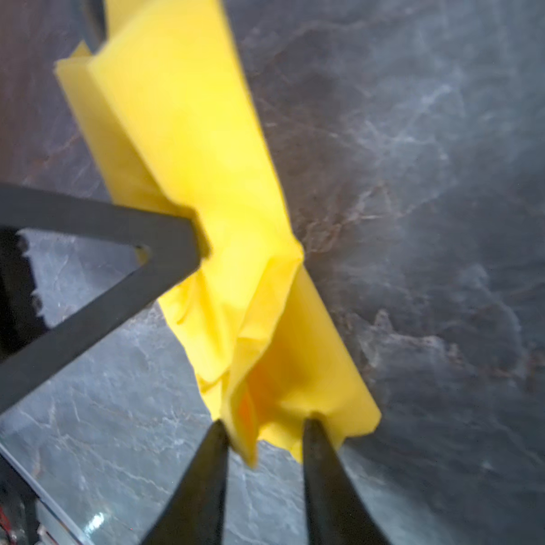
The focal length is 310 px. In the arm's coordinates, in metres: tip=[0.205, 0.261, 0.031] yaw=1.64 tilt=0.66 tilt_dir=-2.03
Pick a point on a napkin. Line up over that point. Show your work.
Napkin: pixel (201, 165)
Spot straight below the gripper: (261, 436)
Gap right in the image ~ -0.023 m
Gap up in the image ~ 0.077 m
Image right, in the arm's axes = (cos(yaw), sin(yaw)) = (cos(1.64), sin(1.64)) = (-0.069, 0.998)
Image up, in the arm's axes = (-sin(yaw), cos(yaw)) = (-0.998, -0.069)
Move = gap right * image right + gap up * image up = -0.023 * (-0.069, 0.998) + 0.077 * (-0.998, -0.069) = (-0.075, -0.028) m
New position = tip + move = (0.205, 0.261) + (-0.075, -0.028) = (0.130, 0.233) m
Length of the move = sqrt((-0.075)**2 + (-0.028)**2) = 0.080 m
Lined up before the move (within 0.02 m)? 0.080 >= 0.02, so no
